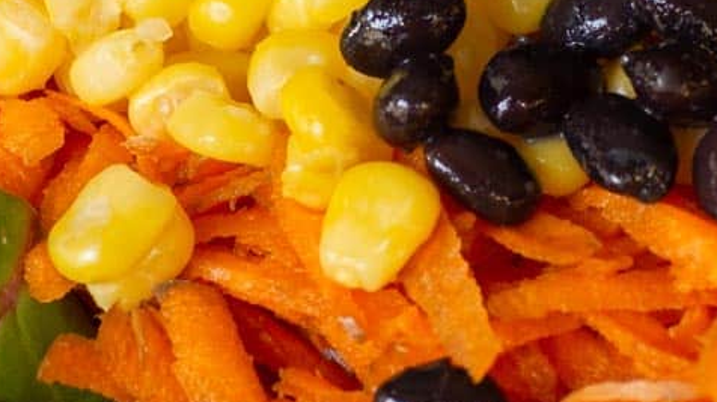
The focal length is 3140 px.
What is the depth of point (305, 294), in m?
0.262
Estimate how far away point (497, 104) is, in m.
0.261
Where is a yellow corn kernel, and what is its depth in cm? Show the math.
Location: (122, 235)
Edge pixels: (48, 240), (193, 232)
Size in pixels = √((193 - 48)² + (240 - 232)²) = 145 px
Real size ≈ 1.2 cm
Depth = focal length · real size / size in pixels = 3140 · 1.2 / 145 = 26.0 cm
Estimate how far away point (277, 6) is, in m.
0.278
